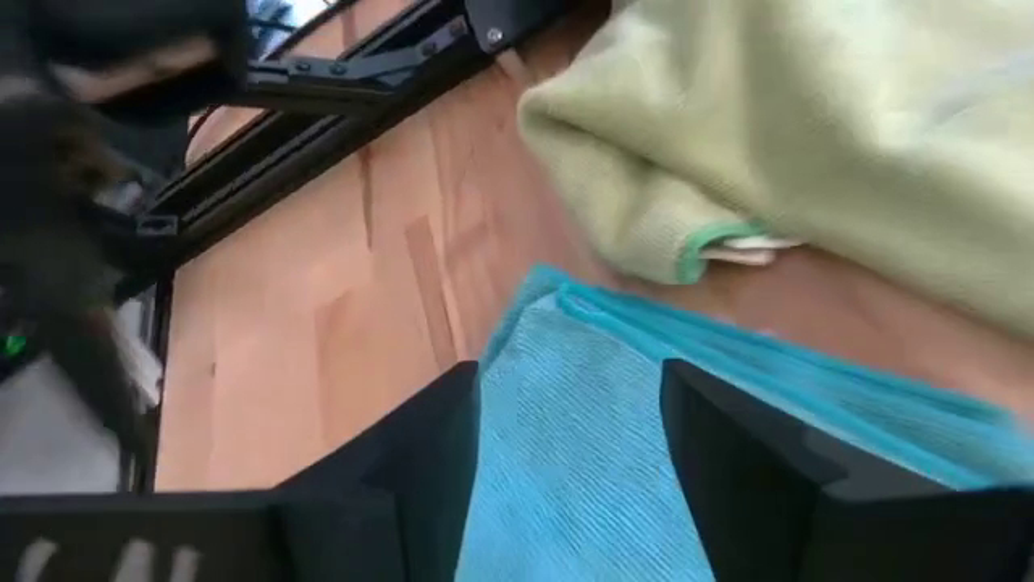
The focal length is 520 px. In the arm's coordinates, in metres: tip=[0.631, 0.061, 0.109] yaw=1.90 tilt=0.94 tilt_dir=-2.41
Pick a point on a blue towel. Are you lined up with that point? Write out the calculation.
Blue towel: at (579, 518)
Where the gripper would land if lowered straight down: (684, 454)
Error right in the picture ≈ -0.042 m
Error up in the picture ≈ -0.020 m
Picture right, in the arm's axes = (cos(yaw), sin(yaw)) = (cos(1.90), sin(1.90)) = (-0.323, 0.946)
Picture up, in the arm's axes = (-sin(yaw), cos(yaw)) = (-0.946, -0.323)
Move = error right × picture right + error up × picture up = -0.042 × (-0.323, 0.946) + (-0.020) × (-0.946, -0.323) = (0.032, -0.033) m
New position = tip + move = (0.631, 0.061) + (0.032, -0.033) = (0.663, 0.028) m
Length of the move = √(0.032² + (-0.033)²) = 0.046 m
Lined up (within 0.02 m)? 0.046 ≥ 0.02, so no
